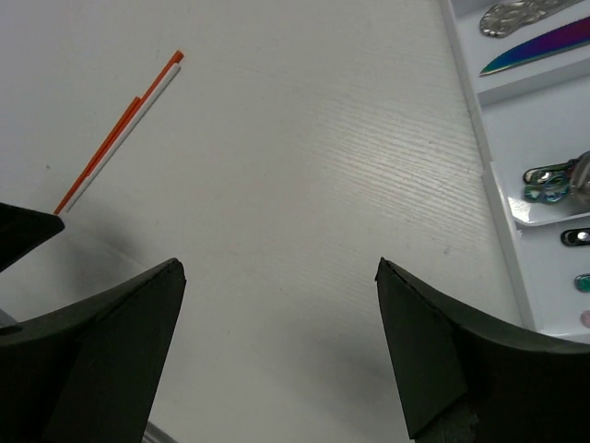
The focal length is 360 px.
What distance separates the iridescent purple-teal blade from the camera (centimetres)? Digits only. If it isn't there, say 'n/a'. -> 27.1
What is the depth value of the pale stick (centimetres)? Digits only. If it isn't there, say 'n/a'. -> 41.0
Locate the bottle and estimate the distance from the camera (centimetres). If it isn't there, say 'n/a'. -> n/a
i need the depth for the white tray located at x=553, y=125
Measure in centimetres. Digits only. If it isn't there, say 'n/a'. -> 26.8
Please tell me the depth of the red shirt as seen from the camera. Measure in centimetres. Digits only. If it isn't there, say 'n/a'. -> n/a
